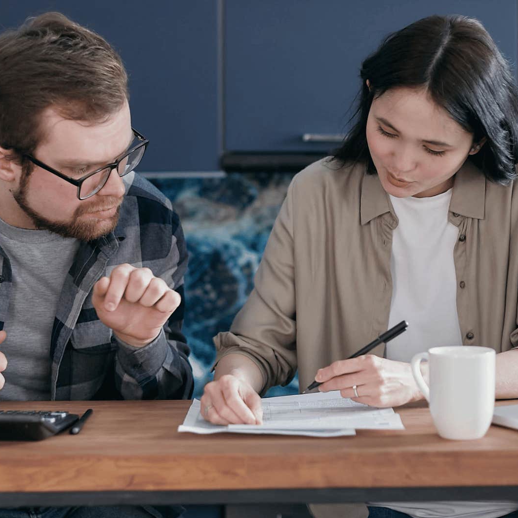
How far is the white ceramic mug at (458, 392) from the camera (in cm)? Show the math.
Edges: (453, 346), (453, 440)
Physical span ≈ 11.7 cm
Span in the image = 440 − 346 = 94 px
Focal length ≈ 820 px
Distance = focal length × physical span ÷ span in the image = 820 × 11.7 ÷ 94 = 102.1 cm
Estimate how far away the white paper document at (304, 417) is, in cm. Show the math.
Edges: (186, 414), (398, 414)
Physical span ≈ 29.3 cm
Span in the image = 398 − 186 = 212 px
Distance = focal length × physical span ÷ span in the image = 820 × 29.3 ÷ 212 = 113.3 cm
